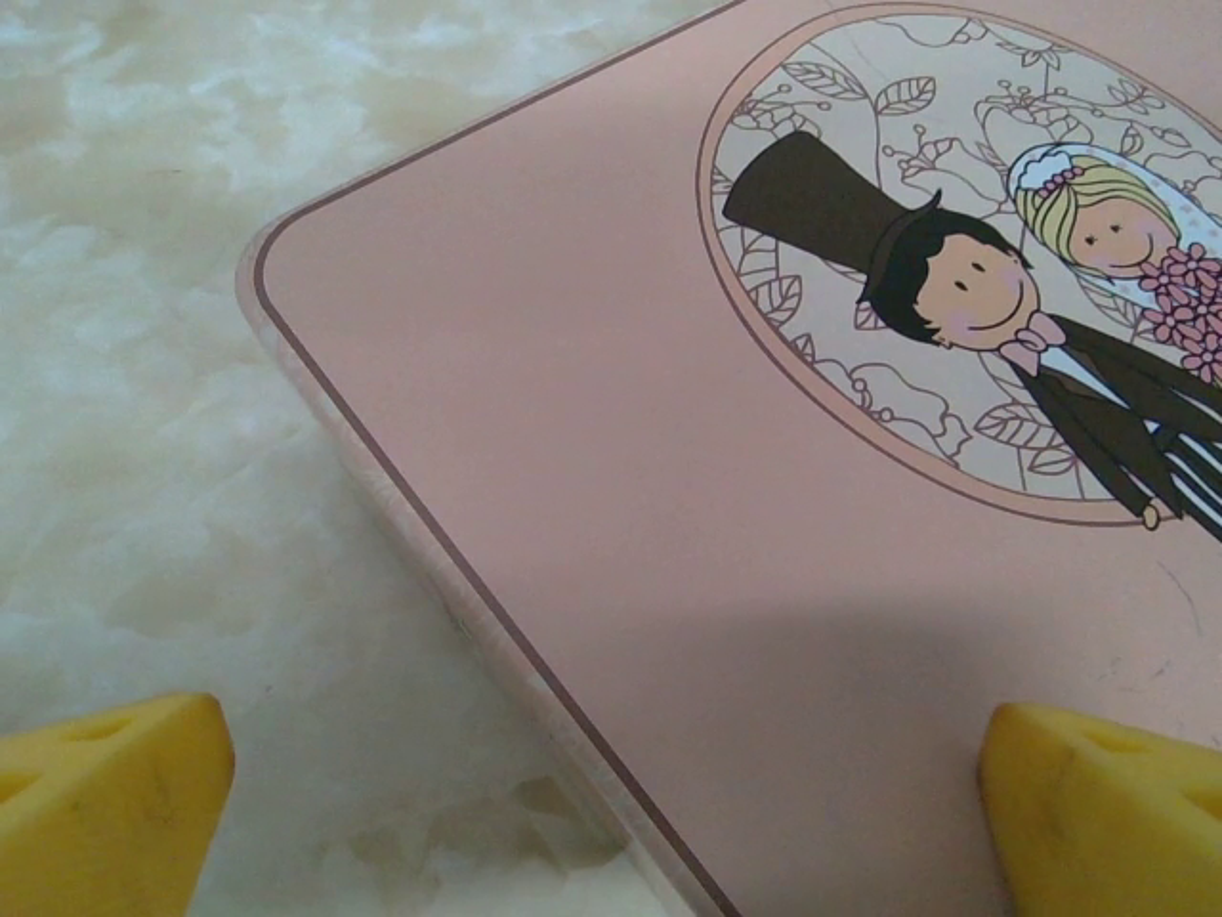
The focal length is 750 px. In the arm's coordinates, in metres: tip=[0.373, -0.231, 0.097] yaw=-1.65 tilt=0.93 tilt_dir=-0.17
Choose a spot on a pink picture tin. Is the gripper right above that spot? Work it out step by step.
Pink picture tin: pixel (770, 371)
Going straight down, the gripper lands at: (604, 739)
Error right in the picture: about 0.026 m
Error up in the picture: about 0.055 m
Picture right, in the arm's axes = (cos(yaw), sin(yaw)) = (cos(-1.65), sin(-1.65)) = (-0.079, -0.997)
Picture up, in the arm's axes = (-sin(yaw), cos(yaw)) = (0.997, -0.079)
Move = error right * picture right + error up * picture up = 0.026 * (-0.079, -0.997) + 0.055 * (0.997, -0.079) = (0.053, -0.030) m
Goal = tip + move = (0.373, -0.231) + (0.053, -0.030) = (0.426, -0.261) m
Distance to move = sqrt(0.053^2 + (-0.030)^2) = 0.061 m
Lined up (within 0.02 m)? 0.061 >= 0.02, so no
